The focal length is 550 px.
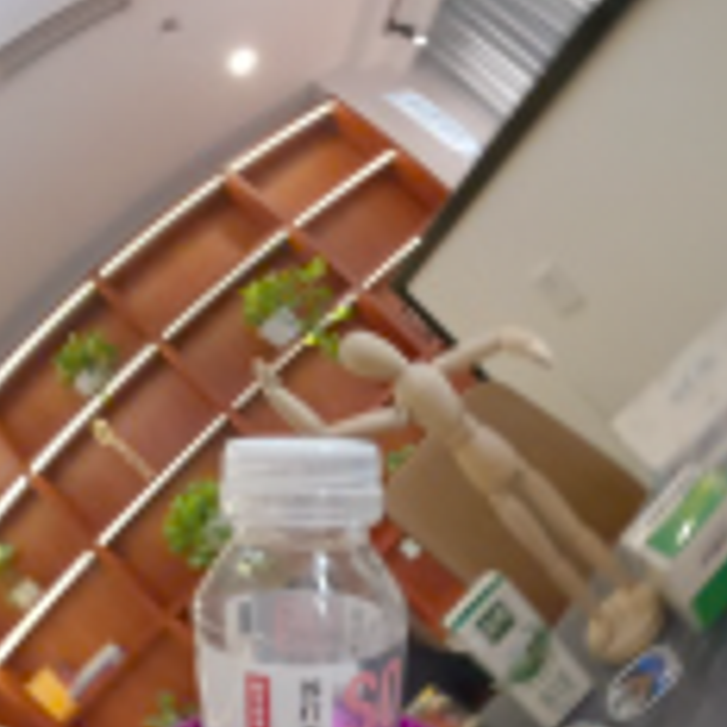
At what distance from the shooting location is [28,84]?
4.403 feet

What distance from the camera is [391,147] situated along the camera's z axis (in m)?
2.742

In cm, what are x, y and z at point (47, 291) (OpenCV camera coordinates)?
(-145.2, -41.3, 226.8)

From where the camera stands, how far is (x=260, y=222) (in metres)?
2.664

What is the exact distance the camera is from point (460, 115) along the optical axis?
2871 mm

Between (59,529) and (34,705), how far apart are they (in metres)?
0.861

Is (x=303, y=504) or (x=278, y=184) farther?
(x=278, y=184)

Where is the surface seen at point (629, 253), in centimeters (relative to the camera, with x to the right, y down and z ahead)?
(42.8, -19.7, 79.6)

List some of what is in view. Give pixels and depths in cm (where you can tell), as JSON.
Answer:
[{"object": "clear water bottle", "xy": [310, 705]}, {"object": "white cap", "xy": [322, 466], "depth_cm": 9.8}]

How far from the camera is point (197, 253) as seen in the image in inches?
101.62

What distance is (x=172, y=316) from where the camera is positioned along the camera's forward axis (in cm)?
246.9

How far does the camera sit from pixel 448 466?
3.387 ft

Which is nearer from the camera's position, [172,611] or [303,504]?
[303,504]

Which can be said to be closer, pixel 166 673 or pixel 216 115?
pixel 166 673

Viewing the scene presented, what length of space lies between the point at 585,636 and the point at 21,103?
1.959 metres

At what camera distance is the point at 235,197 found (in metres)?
2.629

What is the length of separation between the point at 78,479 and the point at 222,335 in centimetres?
94.0

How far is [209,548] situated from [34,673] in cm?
114.3
